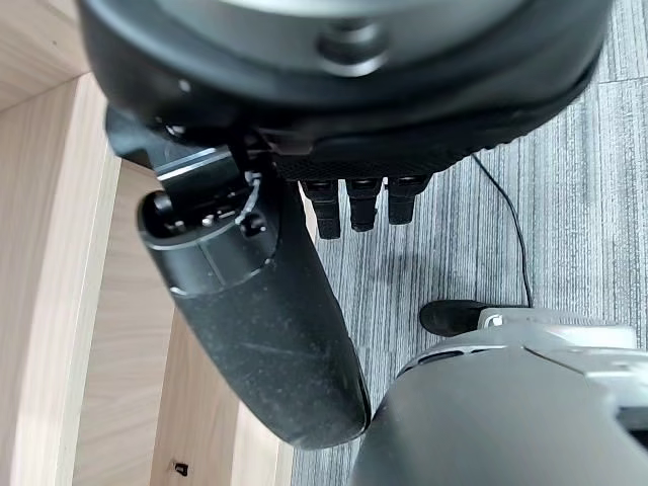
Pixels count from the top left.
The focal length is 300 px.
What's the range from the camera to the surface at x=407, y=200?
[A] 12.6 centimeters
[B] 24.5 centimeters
[A]
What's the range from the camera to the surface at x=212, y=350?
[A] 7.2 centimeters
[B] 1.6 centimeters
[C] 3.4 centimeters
[A]
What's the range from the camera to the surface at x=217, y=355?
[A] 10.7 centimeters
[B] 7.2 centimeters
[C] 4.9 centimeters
[B]
